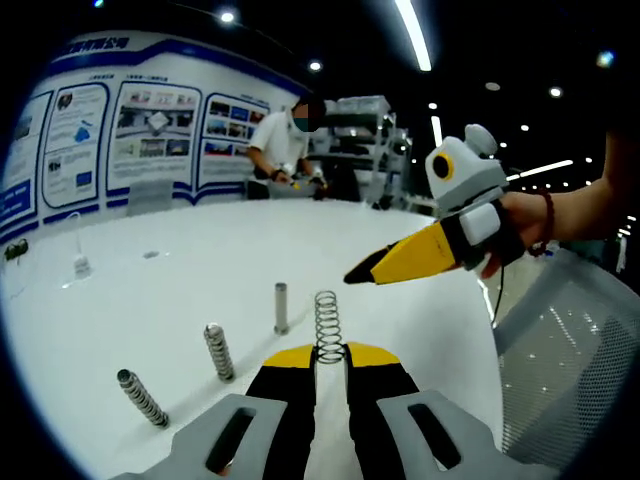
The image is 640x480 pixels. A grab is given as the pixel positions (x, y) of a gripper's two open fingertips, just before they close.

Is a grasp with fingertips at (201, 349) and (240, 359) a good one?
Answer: Yes

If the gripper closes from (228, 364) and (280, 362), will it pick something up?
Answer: No

